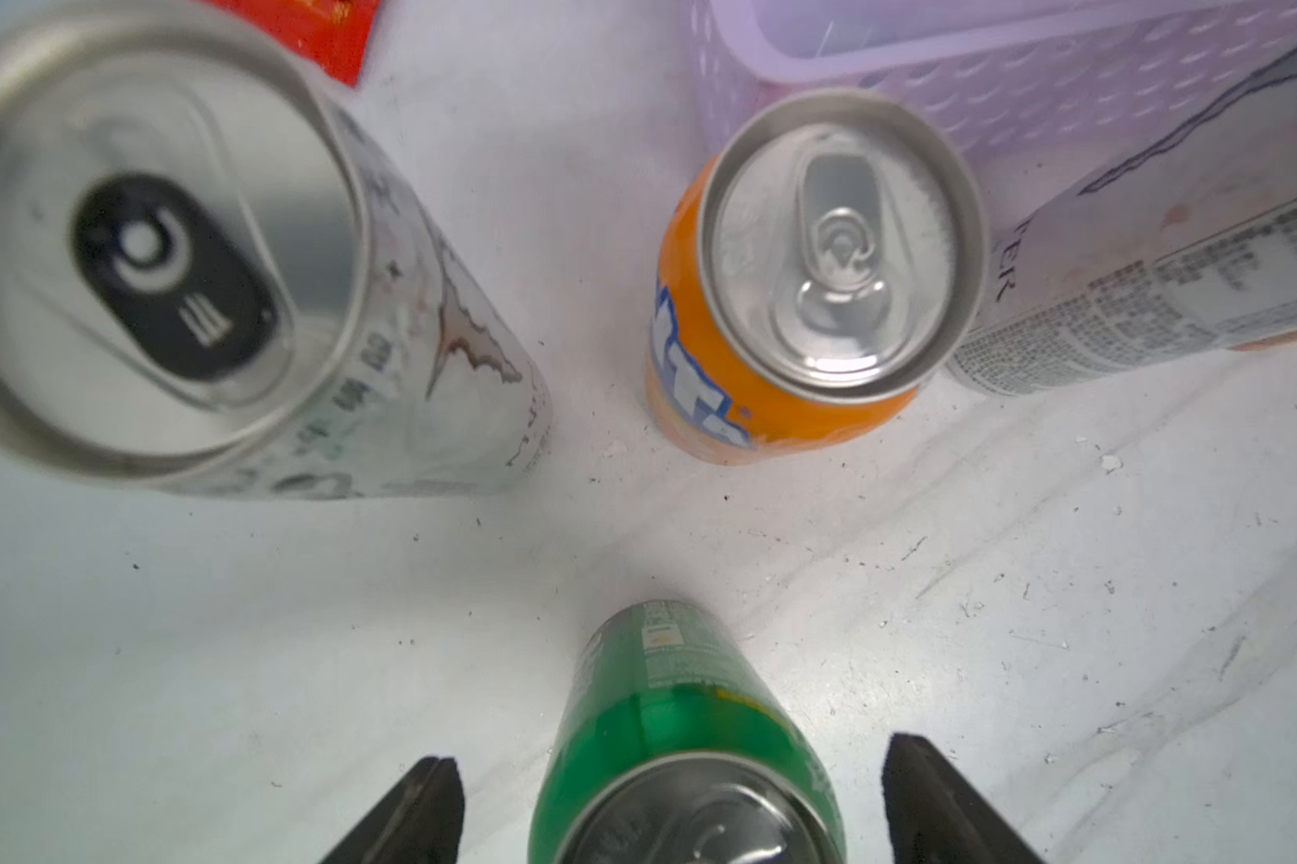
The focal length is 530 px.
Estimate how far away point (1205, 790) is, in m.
0.21
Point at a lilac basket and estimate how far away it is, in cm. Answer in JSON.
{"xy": [1021, 73], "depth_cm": 14.2}
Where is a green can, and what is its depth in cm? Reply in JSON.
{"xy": [686, 821], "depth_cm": 8.9}
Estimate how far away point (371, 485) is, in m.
0.10
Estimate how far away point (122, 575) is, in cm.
19.2
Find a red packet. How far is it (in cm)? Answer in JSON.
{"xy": [319, 37], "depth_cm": 18.9}
